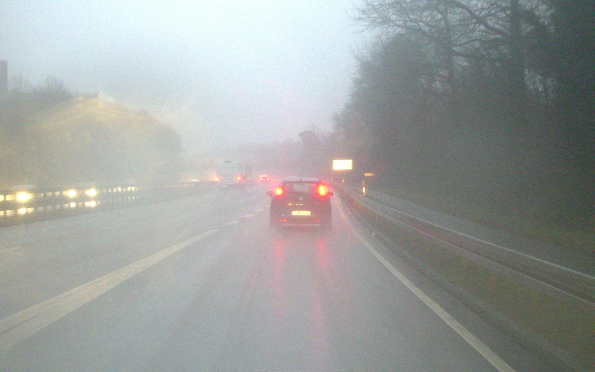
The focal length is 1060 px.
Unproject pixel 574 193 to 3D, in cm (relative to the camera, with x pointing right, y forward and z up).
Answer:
(853, 3251, -33)

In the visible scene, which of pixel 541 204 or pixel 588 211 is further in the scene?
pixel 541 204

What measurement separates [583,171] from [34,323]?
22.6 metres

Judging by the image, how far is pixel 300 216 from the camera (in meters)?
27.2

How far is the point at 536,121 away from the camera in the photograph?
52.0 metres

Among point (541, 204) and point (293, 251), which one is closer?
point (293, 251)

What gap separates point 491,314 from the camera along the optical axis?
1160cm

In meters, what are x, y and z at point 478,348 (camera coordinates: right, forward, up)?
(1.65, 9.61, -1.49)

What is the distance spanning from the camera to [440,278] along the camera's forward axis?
15665 millimetres

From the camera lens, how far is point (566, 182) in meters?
33.1

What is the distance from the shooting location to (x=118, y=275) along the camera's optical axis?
1563cm

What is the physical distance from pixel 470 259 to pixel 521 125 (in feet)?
118

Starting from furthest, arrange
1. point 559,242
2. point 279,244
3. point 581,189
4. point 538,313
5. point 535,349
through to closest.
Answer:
point 581,189 > point 279,244 > point 559,242 > point 538,313 > point 535,349

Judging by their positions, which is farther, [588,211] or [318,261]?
[588,211]

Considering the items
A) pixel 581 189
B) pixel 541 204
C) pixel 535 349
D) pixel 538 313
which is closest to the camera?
pixel 535 349

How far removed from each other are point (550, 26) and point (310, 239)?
22437 millimetres

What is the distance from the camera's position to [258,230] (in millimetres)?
27302

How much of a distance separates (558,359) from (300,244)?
1868 centimetres

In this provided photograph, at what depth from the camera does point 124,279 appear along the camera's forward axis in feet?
49.0

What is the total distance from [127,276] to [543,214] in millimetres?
21855

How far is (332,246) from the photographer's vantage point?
2704 cm

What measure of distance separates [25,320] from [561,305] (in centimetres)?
575

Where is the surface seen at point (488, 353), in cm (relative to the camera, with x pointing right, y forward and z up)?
(167, 917, -147)
